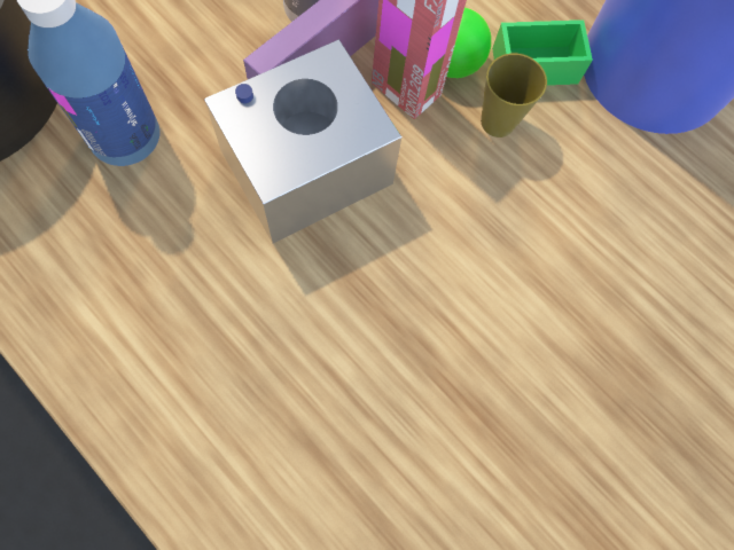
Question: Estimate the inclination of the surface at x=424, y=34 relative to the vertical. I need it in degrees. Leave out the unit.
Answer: 0

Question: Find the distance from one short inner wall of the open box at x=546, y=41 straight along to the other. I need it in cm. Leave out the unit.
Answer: 6.4

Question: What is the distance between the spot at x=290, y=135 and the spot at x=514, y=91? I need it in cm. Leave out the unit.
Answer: 20.1

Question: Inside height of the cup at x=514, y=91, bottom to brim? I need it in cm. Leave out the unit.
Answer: 6.0

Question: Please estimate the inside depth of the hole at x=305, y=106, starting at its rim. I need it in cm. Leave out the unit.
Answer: 4.5

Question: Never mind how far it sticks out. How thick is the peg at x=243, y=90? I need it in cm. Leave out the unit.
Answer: 1.3

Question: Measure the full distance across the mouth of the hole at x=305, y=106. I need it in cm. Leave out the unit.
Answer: 4.7

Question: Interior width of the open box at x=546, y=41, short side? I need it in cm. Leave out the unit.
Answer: 3.2

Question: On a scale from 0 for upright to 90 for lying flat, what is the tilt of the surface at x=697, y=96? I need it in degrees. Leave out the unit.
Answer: 1

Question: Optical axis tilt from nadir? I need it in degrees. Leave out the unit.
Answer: 18

